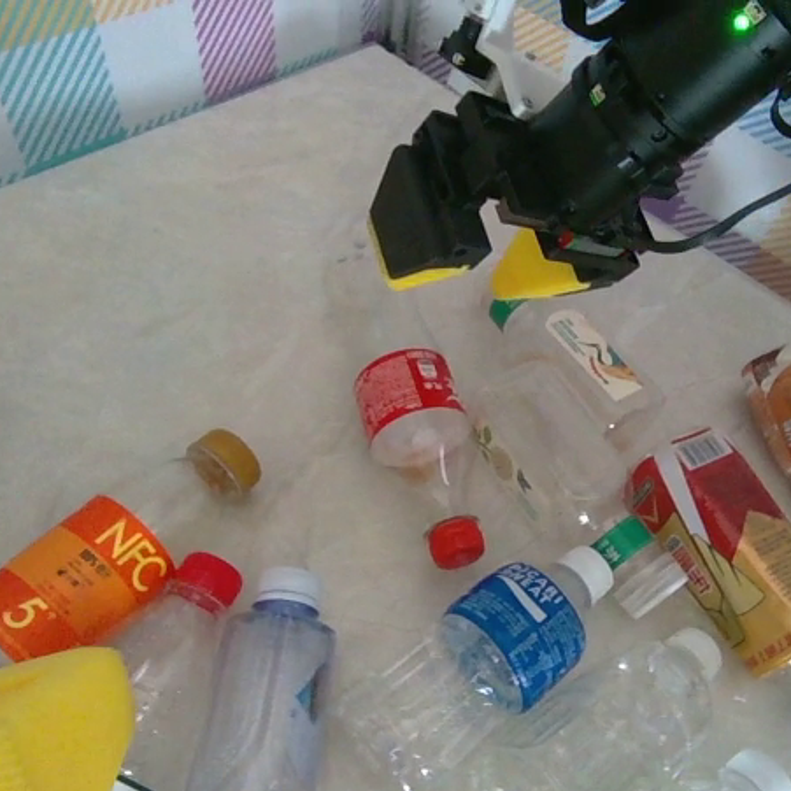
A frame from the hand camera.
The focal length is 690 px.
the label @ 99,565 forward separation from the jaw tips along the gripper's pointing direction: 0.185 meters
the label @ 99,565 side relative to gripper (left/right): Left
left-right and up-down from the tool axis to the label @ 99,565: Left by 0.169 meters, down by 0.123 meters
